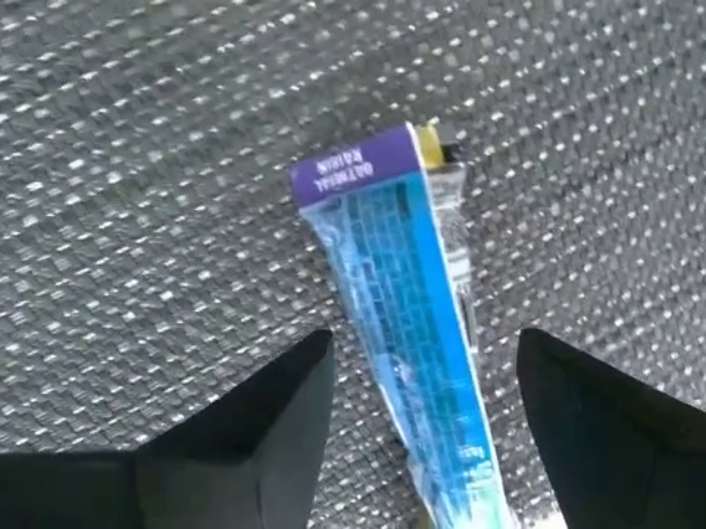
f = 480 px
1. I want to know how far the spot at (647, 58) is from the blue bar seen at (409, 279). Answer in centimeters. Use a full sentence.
The real-world distance between the spot at (647, 58) and the blue bar seen at (409, 279) is approximately 9.6 cm.
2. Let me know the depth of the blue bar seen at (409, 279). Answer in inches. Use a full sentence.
Looking through the camera, the blue bar seen at (409, 279) is about 4.2 in away.
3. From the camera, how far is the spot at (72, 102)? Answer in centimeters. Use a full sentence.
The camera is separated from the spot at (72, 102) by 11.1 cm.
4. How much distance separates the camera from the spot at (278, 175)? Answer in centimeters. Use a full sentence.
The distance from the camera to the spot at (278, 175) is 12.0 cm.
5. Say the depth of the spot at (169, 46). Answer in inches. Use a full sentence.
The camera sees the spot at (169, 46) at a depth of 4.4 in.
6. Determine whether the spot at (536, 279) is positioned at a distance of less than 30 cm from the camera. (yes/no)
Yes.
